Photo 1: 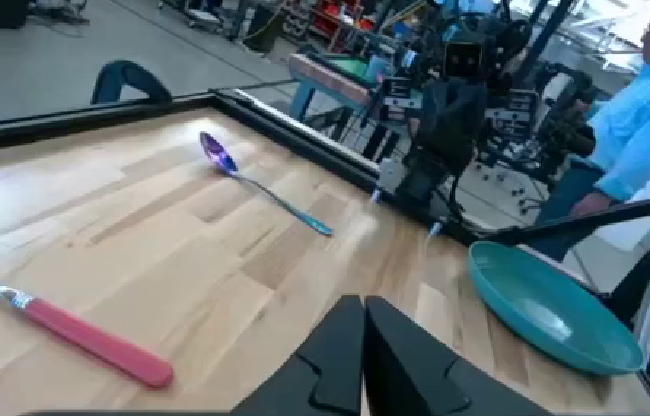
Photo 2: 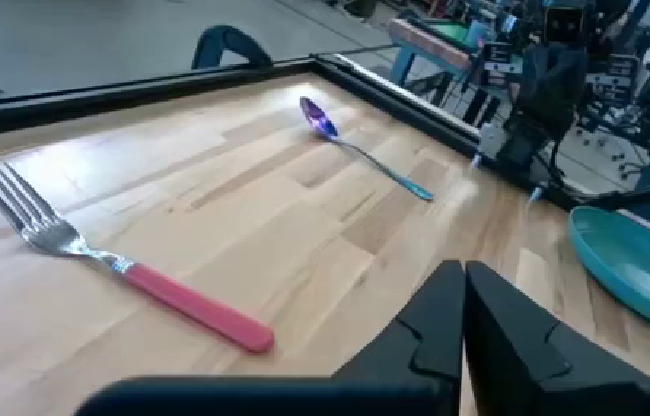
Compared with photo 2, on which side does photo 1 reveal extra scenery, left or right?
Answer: right
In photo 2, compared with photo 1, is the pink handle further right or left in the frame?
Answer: right
